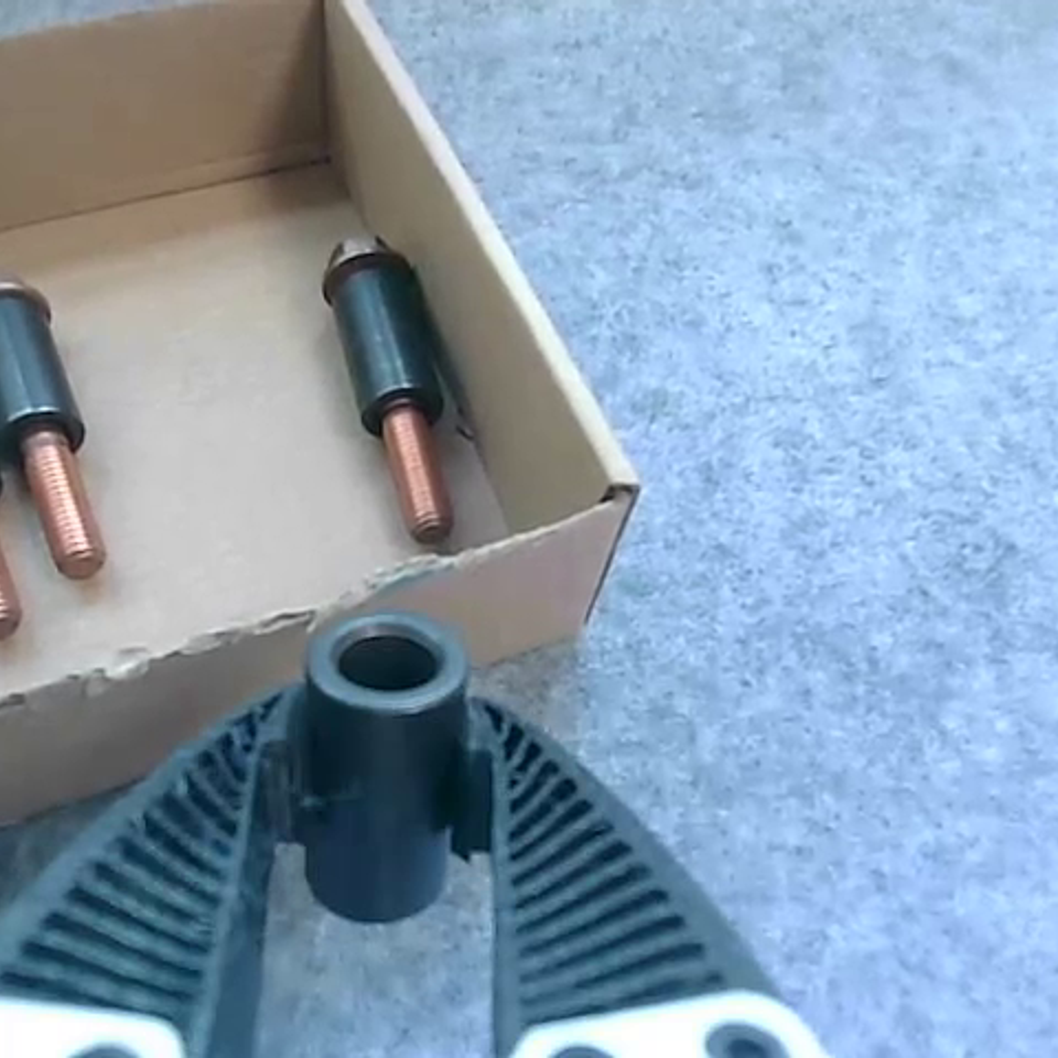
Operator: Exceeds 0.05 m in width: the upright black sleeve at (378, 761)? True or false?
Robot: false
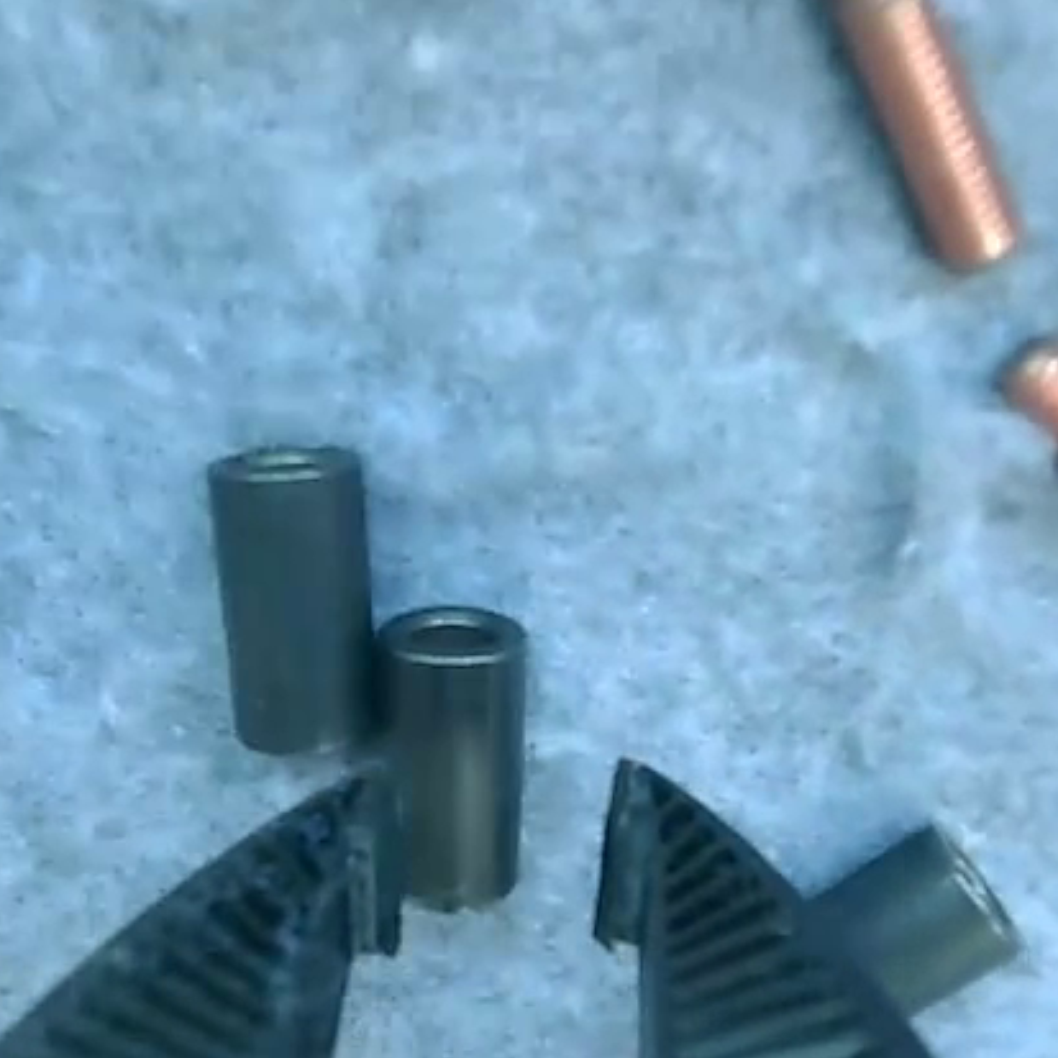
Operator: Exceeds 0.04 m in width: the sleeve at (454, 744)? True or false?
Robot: false
